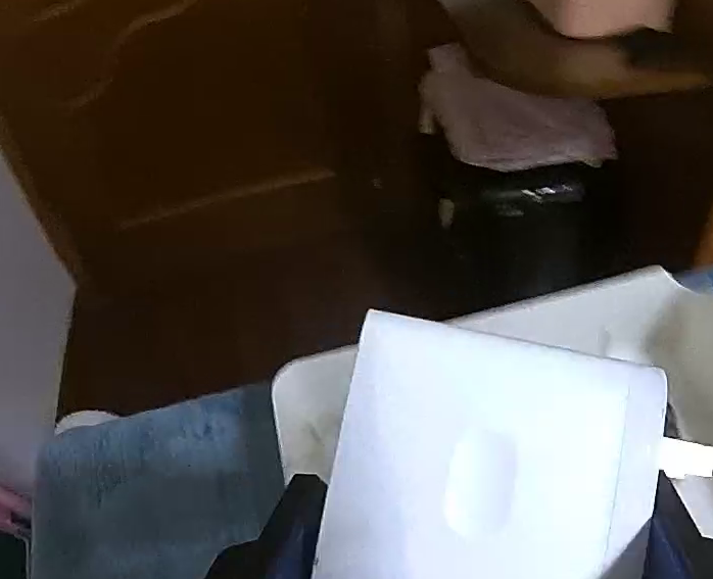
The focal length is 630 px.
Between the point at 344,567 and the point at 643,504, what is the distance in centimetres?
4.9

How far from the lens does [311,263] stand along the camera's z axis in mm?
1491

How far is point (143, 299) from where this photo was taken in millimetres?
1494

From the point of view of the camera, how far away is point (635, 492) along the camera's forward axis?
0.090 m

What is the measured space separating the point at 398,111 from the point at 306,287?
1.467ft

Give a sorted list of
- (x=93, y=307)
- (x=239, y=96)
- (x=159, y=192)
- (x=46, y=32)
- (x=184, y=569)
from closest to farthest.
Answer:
(x=184, y=569) → (x=46, y=32) → (x=239, y=96) → (x=159, y=192) → (x=93, y=307)

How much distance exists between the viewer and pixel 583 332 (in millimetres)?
423

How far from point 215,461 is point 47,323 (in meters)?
1.028

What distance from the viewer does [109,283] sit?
150.2 centimetres

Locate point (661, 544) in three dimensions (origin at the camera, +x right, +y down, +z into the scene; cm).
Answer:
(4.5, 3.9, 8.2)

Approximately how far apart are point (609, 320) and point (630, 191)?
637 millimetres

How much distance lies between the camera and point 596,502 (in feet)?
0.295

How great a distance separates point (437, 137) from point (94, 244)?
0.830m

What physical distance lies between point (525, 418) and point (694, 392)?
38.7cm

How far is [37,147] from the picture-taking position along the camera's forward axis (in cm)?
120.0

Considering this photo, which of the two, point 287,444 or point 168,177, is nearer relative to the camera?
point 287,444

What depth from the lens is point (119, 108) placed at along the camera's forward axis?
3.881ft

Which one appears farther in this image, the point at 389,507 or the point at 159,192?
the point at 159,192

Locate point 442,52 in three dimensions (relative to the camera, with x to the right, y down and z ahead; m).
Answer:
(0.152, -0.456, 1.143)

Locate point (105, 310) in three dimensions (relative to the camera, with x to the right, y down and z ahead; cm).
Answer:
(-63.1, 4.5, 148.8)

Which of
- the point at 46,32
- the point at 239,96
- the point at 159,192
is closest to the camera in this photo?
the point at 46,32

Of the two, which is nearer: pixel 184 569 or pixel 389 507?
pixel 389 507

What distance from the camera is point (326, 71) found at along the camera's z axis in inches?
47.45
